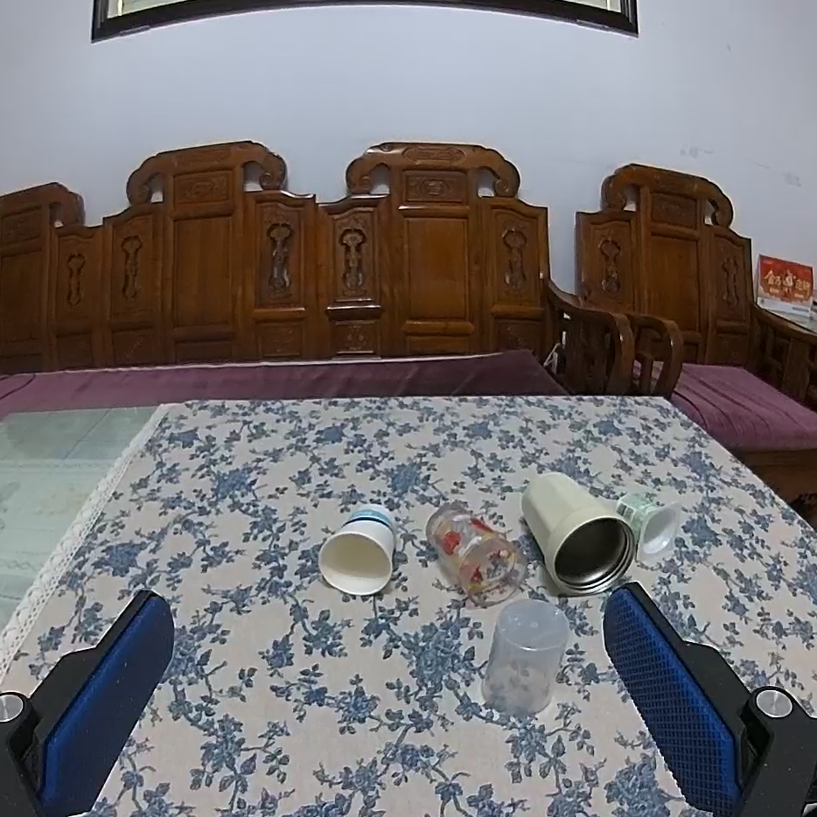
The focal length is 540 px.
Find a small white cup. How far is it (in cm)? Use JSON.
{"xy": [354, 558], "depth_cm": 50.4}
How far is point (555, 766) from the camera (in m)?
0.331
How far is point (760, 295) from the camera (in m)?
1.562
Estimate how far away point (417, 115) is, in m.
1.421
